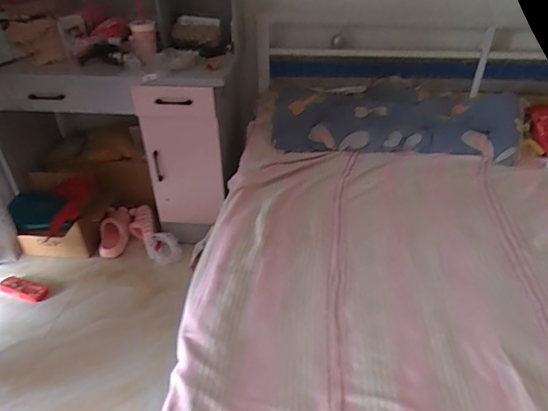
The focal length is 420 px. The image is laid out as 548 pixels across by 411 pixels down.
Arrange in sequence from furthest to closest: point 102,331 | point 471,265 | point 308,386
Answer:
point 102,331
point 471,265
point 308,386

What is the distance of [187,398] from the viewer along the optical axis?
73.7 centimetres

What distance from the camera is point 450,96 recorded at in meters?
1.683

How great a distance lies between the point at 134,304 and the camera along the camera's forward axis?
4.939ft

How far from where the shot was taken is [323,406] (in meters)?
0.745

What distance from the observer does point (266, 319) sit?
35.26 inches

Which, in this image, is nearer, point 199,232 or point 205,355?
point 205,355

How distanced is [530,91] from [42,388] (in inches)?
79.32

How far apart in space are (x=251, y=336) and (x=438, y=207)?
70.1 cm

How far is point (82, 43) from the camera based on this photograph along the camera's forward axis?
1.398 m

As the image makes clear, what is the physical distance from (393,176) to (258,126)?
1.872 ft

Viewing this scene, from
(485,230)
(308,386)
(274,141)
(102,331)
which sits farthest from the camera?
(274,141)

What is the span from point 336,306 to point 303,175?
0.572 m

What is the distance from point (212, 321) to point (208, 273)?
18.8cm

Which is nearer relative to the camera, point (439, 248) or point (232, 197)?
point (439, 248)

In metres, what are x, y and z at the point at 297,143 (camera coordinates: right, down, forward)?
(0.088, -0.232, 1.556)

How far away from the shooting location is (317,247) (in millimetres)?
1114

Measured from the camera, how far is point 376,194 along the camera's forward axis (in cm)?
131.6

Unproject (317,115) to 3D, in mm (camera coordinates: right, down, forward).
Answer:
(172, -355, 1640)

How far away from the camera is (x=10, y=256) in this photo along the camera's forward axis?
1.512 metres

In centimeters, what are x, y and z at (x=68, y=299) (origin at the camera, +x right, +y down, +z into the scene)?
(-74.4, 34.0, 150.8)

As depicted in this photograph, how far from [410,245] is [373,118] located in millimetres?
684

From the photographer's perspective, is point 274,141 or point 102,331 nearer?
point 102,331
